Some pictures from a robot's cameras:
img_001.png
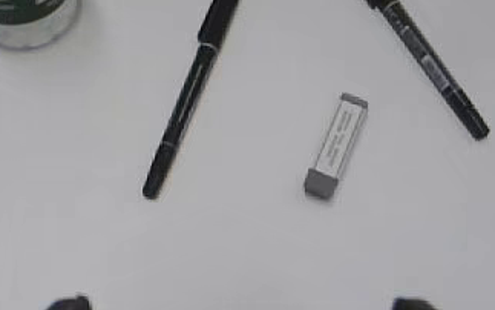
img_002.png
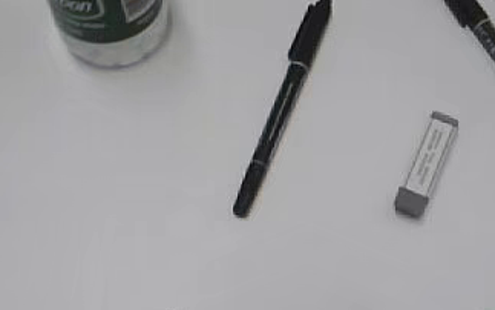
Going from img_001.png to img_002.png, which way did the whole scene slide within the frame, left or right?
right
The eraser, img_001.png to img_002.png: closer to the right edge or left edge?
right edge
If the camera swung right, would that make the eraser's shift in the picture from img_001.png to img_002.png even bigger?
no
